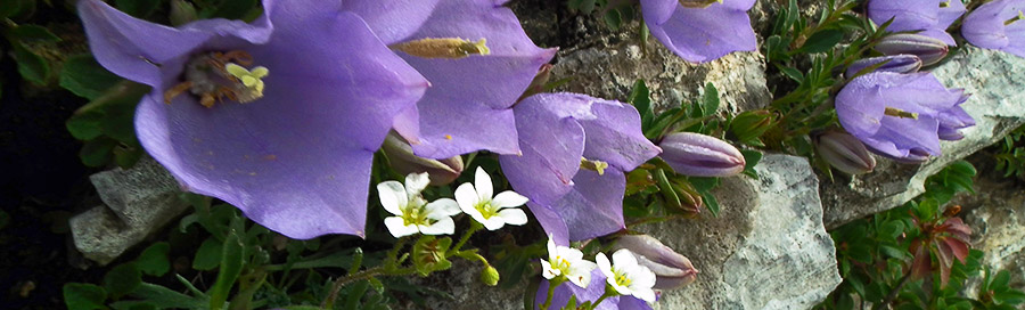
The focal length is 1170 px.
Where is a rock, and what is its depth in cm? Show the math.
Pixel: (126, 210)
Edges: (78, 249), (170, 174)
Size in pixels = sqrt((170 - 78)**2 + (249 - 174)**2) = 119 px
Physical size ~ 1.8 cm
Depth = focal length * physical size / size in pixels = 1170 * 1.8 / 119 = 17.7 cm
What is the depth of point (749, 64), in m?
0.261
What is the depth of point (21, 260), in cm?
19.0
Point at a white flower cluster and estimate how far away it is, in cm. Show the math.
Pixel: (448, 207)
Edges: (382, 205), (526, 201)
Size in pixels = sqrt((526 - 382)**2 + (205 - 201)**2) = 144 px
Physical size ~ 2.1 cm
Depth = focal length * physical size / size in pixels = 1170 * 2.1 / 144 = 17.1 cm
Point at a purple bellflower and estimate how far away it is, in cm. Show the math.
Pixel: (575, 162)
Edges: (573, 239), (577, 95)
Size in pixels = sqrt((577 - 573)**2 + (239 - 95)**2) = 144 px
Physical size ~ 2.3 cm
Depth = focal length * physical size / size in pixels = 1170 * 2.3 / 144 = 18.7 cm
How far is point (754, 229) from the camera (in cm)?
23.9
